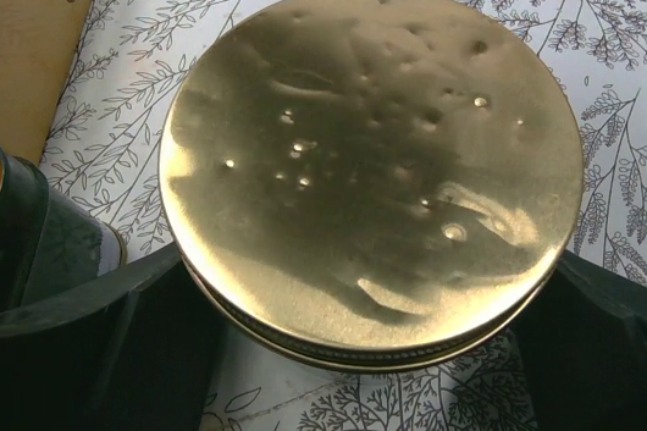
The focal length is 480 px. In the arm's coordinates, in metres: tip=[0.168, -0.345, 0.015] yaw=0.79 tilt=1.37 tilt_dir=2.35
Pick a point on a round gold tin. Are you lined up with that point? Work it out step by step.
Round gold tin: pixel (372, 158)
Spot straight below the gripper: (368, 229)
Gap right in the picture ≈ 0.001 m
Gap up in the picture ≈ -0.009 m (measured in the arm's xy plane; from this camera angle, the point appears above the landing spot)
Picture right, in the arm's axes = (cos(yaw), sin(yaw)) = (cos(0.79), sin(0.79)) = (0.704, 0.710)
Picture up, in the arm's axes = (-sin(yaw), cos(yaw)) = (-0.710, 0.704)
Move = gap right × picture right + gap up × picture up = 0.001 × (0.704, 0.710) + (-0.009) × (-0.710, 0.704) = (0.007, -0.006) m
Target = tip + move = (0.168, -0.345) + (0.007, -0.006) = (0.175, -0.351) m
Length of the move = √(0.007² + (-0.006)²) = 0.009 m
Lined up (within 0.02 m)? 0.009 < 0.02, so yes
